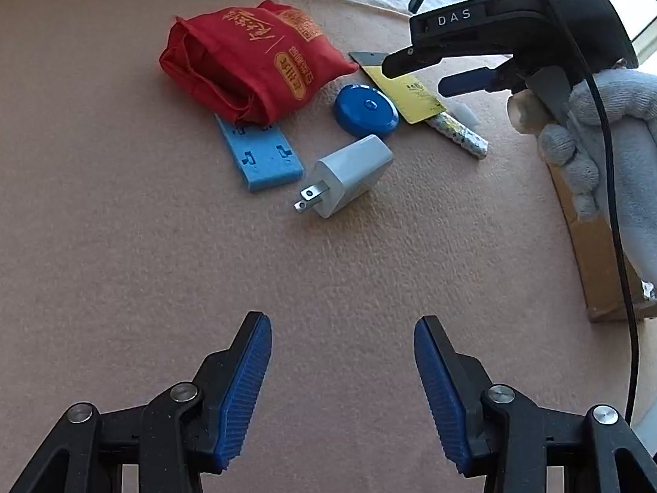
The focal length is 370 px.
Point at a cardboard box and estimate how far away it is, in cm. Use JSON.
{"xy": [591, 239], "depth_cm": 29.3}
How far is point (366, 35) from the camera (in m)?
0.342
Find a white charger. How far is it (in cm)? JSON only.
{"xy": [345, 174], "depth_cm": 19.6}
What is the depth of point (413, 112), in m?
0.286
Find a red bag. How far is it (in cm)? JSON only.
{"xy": [259, 63], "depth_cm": 20.6}
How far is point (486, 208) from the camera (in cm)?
28.4
